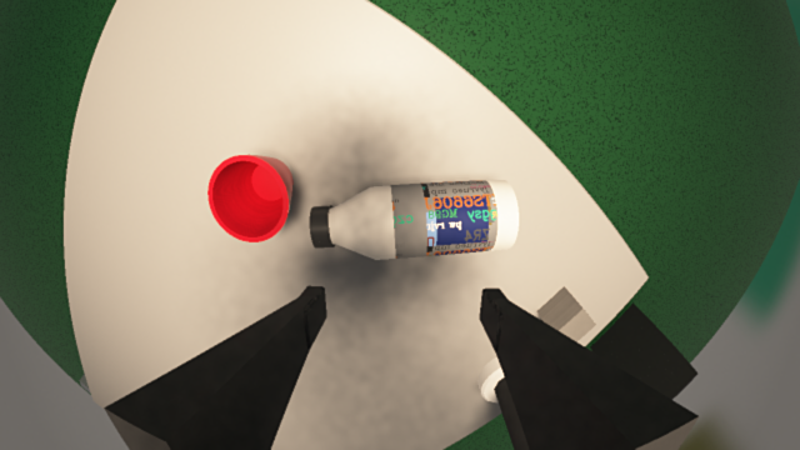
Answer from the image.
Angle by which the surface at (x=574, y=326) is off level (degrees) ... 1
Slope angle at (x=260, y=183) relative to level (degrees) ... 1
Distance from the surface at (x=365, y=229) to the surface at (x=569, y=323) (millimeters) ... 215
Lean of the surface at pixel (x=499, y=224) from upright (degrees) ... 82
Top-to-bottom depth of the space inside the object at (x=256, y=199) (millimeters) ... 46
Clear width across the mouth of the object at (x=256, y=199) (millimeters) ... 52
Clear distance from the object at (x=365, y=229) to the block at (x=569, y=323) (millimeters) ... 115
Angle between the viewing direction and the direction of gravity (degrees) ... 23
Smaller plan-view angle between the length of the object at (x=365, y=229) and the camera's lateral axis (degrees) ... 3
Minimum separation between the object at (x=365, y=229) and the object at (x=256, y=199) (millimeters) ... 15
